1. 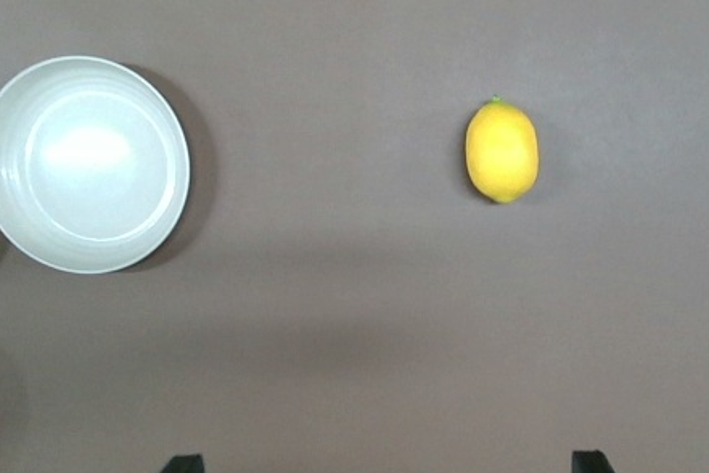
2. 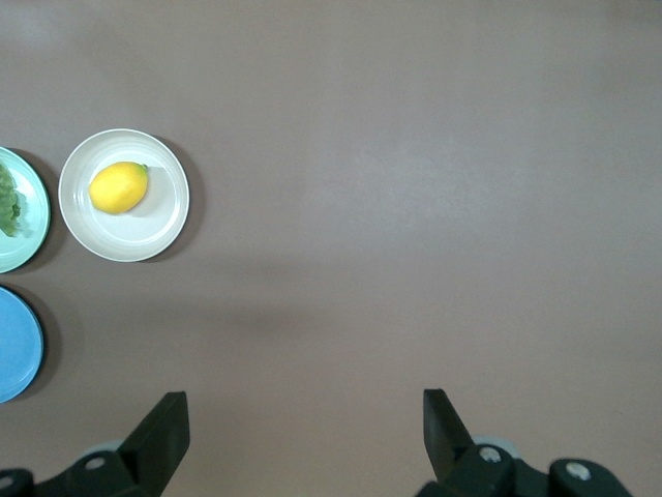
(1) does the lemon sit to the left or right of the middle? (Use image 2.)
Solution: left
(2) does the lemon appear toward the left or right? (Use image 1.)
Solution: right
